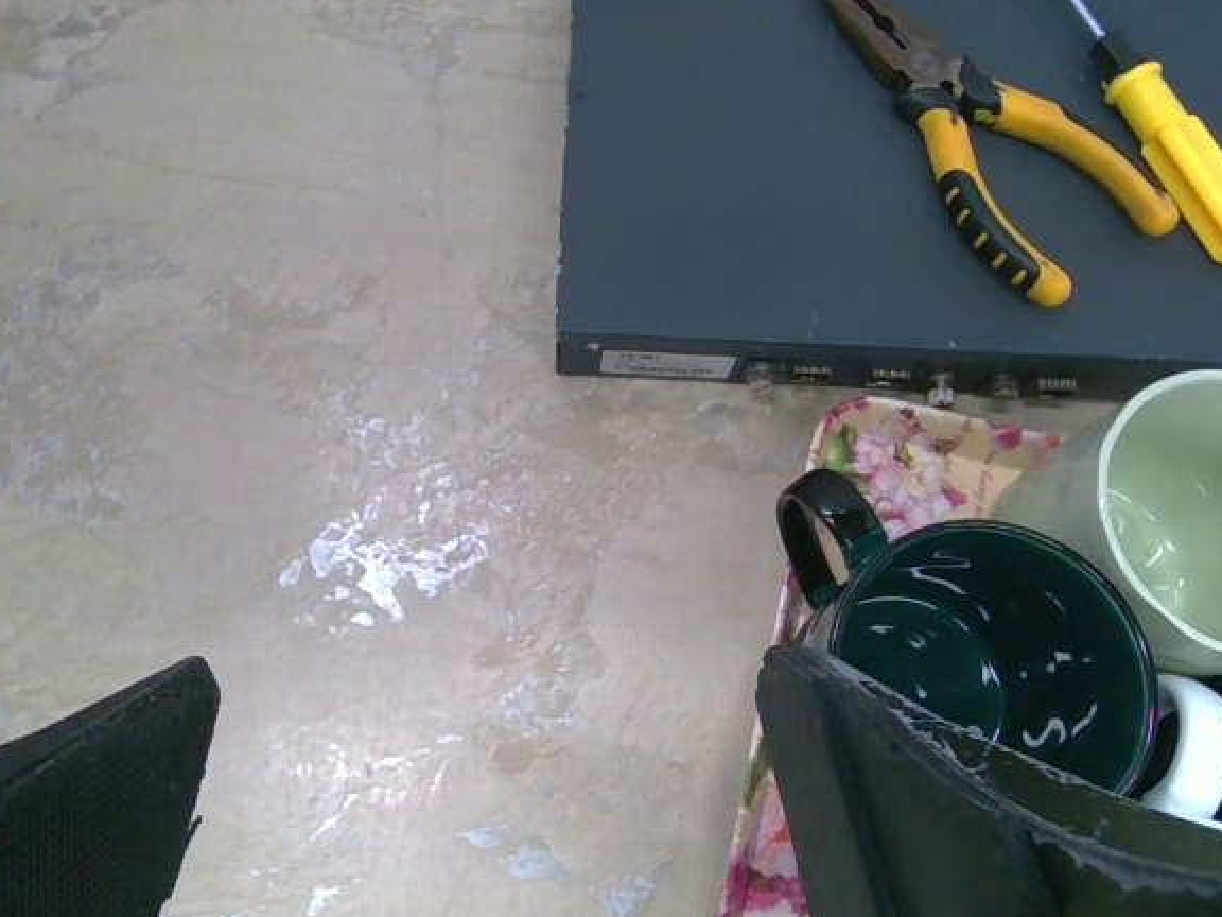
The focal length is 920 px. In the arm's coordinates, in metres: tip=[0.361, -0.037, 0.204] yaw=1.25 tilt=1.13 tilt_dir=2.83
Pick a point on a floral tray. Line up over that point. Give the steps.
Floral tray: at (932, 461)
Going straight down, the gripper lands at: (528, 737)
Gap right in the picture ≈ 0.155 m
Gap up in the picture ≈ 0.104 m
Picture right, in the arm's axes = (cos(yaw), sin(yaw)) = (cos(1.25), sin(1.25)) = (0.315, 0.949)
Picture up, in the arm's axes = (-sin(yaw), cos(yaw)) = (-0.949, 0.315)
Move = gap right × picture right + gap up × picture up = 0.155 × (0.315, 0.949) + 0.104 × (-0.949, 0.315) = (-0.050, 0.180) m
Target = tip + move = (0.361, -0.037) + (-0.050, 0.180) = (0.311, 0.143) m
Distance to move = √((-0.050)² + 0.180²) = 0.187 m
Lined up to begin with (within 0.02 m)? 0.187 ≥ 0.02, so no
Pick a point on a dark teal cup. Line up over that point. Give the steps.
Dark teal cup: at (970, 616)
Going straight down, the gripper lands at: (528, 737)
Gap right in the picture ≈ 0.149 m
Gap up in the picture ≈ 0.038 m
Picture right, in the arm's axes = (cos(yaw), sin(yaw)) = (cos(1.25), sin(1.25)) = (0.315, 0.949)
Picture up, in the arm's axes = (-sin(yaw), cos(yaw)) = (-0.949, 0.315)
Move = gap right × picture right + gap up × picture up = 0.149 × (0.315, 0.949) + 0.038 × (-0.949, 0.315) = (0.011, 0.153) m
Target = tip + move = (0.361, -0.037) + (0.011, 0.153) = (0.372, 0.116) m
Distance to move = √(0.011² + 0.153²) = 0.153 m
Lined up to begin with (within 0.02 m)? 0.153 ≥ 0.02, so no
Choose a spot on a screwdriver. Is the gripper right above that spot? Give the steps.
Screwdriver: at (1220, 209)
Going straight down, the gripper lands at: (528, 737)
Gap right in the picture ≈ 0.241 m
Gap up in the picture ≈ 0.177 m
Picture right, in the arm's axes = (cos(yaw), sin(yaw)) = (cos(1.25), sin(1.25)) = (0.315, 0.949)
Picture up, in the arm's axes = (-sin(yaw), cos(yaw)) = (-0.949, 0.315)
Move = gap right × picture right + gap up × picture up = 0.241 × (0.315, 0.949) + 0.177 × (-0.949, 0.315) = (-0.092, 0.284) m
Target = tip + move = (0.361, -0.037) + (-0.092, 0.284) = (0.269, 0.247) m
Distance to move = √((-0.092)² + 0.284²) = 0.299 m
Lined up (within 0.02 m)? 0.299 ≥ 0.02, so no
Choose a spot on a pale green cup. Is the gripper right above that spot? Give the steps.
Pale green cup: at (1220, 495)
Going straight down, the gripper lands at: (528, 737)
Gap right in the picture ≈ 0.231 m
Gap up in the picture ≈ 0.077 m
Picture right, in the arm's axes = (cos(yaw), sin(yaw)) = (cos(1.25), sin(1.25)) = (0.315, 0.949)
Picture up, in the arm's axes = (-sin(yaw), cos(yaw)) = (-0.949, 0.315)
Move = gap right × picture right + gap up × picture up = 0.231 × (0.315, 0.949) + 0.077 × (-0.949, 0.315) = (0.000, 0.243) m
Target = tip + move = (0.361, -0.037) + (0.000, 0.243) = (0.361, 0.206) m
Distance to move = √(0.000² + 0.243²) = 0.243 m
Lined up (within 0.02 m)? 0.243 ≥ 0.02, so no
